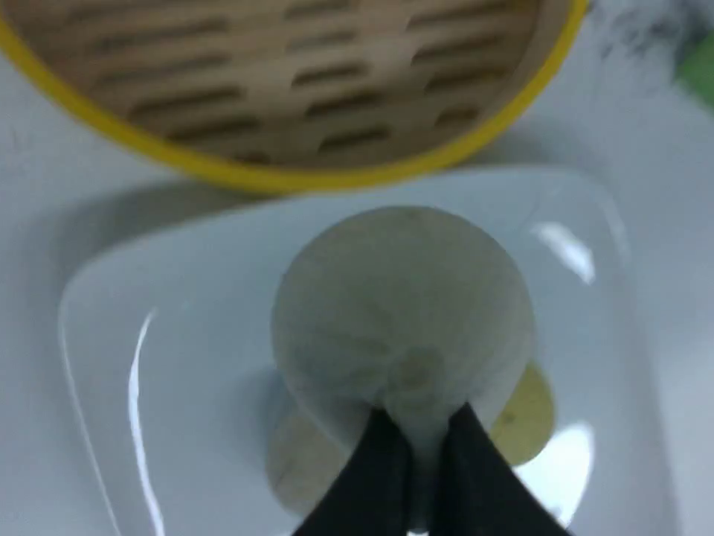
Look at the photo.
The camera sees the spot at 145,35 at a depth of 9.4 in.
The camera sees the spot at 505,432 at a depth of 10.0 in.
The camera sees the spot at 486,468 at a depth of 3.5 in.
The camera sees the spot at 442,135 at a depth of 10.0 in.
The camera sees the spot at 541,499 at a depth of 12.1 in.
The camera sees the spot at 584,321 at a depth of 11.7 in.
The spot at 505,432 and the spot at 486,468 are 6.8 in apart.
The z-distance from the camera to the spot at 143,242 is 10.0 in.
